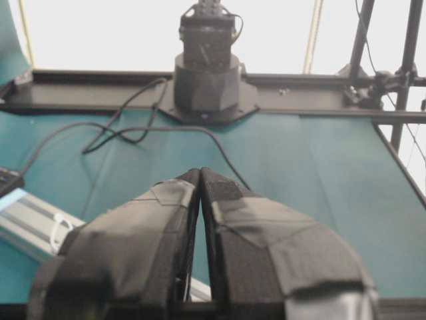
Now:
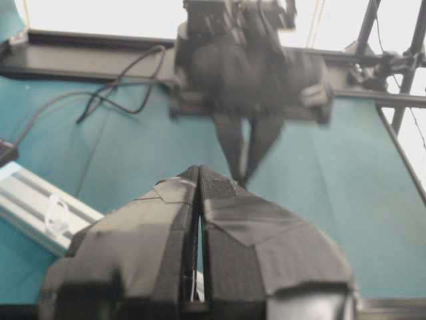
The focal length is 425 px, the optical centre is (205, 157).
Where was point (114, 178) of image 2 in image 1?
[118, 200]
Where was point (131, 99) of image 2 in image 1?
[134, 127]
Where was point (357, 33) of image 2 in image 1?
[349, 56]
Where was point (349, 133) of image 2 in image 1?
[347, 149]
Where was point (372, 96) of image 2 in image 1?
[368, 114]
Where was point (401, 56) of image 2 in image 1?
[393, 75]
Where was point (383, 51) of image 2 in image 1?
[376, 72]
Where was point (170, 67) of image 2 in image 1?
[170, 96]
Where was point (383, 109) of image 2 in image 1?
[379, 125]
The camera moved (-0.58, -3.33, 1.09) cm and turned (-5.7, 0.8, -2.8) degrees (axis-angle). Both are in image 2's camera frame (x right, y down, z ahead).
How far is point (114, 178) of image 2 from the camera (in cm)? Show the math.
Same point in image 1: (118, 200)
Lens distortion: small
Without the rotation = (118, 200) rotated by (5.7, -0.8, 2.8) degrees = (111, 153)
Parallax in y = 153 - 178 = -25 px
Pixels from centre = 153 - 157 = -4 px
Depth = (focal length × move down - pixels from centre × move ahead) / parallax = (425 × (-3.33) - (-4) × 1.09) / (-25) = (-1415.25 - (-4.36)) / (-25) = -1410.89 / (-25) = 56.4 cm
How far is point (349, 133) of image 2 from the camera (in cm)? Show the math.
Same point in image 1: (347, 149)
Lens distortion: small
Without the rotation = (347, 149) rotated by (5.7, -0.8, 2.8) degrees = (343, 113)
Parallax in y = 113 - 133 = -20 px
Pixels from centre = 113 - 157 = -44 px
Depth = (focal length × move down - pixels from centre × move ahead) / parallax = (425 × (-3.33) - (-44) × 1.09) / (-20) = (-1415.25 - (-47.96)) / (-20) = -1367.29 / (-20) = 68.4 cm
